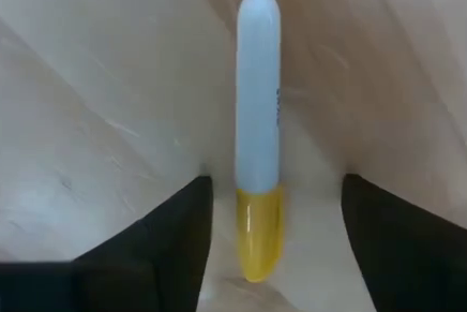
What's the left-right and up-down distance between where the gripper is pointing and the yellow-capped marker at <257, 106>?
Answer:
0.7 cm to the left; 3.0 cm up
